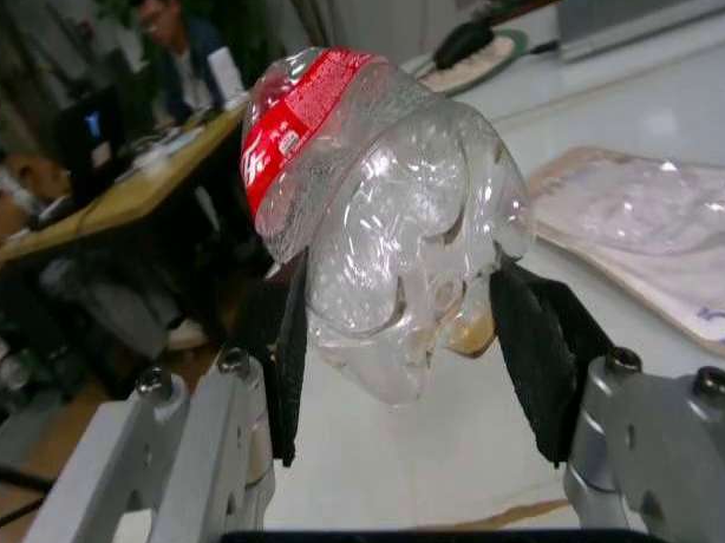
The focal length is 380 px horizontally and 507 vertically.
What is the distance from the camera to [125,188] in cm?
131.4

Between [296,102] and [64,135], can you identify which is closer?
[296,102]

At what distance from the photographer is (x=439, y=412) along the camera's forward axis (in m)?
0.234

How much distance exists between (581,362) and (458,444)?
0.468ft

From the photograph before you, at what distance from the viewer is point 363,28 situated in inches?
96.57

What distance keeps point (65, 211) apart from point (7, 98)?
1.870 metres

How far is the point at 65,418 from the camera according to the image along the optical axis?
1.979 meters

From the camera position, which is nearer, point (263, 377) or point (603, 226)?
point (263, 377)

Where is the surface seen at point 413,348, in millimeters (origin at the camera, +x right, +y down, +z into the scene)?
(17, 20, 130)

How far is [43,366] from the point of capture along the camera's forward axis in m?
2.097

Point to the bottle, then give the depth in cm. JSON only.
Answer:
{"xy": [384, 213], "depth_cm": 13.2}

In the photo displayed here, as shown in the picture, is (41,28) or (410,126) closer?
(410,126)

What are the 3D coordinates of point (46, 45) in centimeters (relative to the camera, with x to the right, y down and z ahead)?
(-227.3, -121.9, 268.8)

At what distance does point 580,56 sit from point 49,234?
1674mm

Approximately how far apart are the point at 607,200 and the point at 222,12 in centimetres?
249.5

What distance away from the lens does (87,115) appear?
4.565 ft

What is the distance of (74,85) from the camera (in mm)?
2779

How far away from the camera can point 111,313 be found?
5.719ft
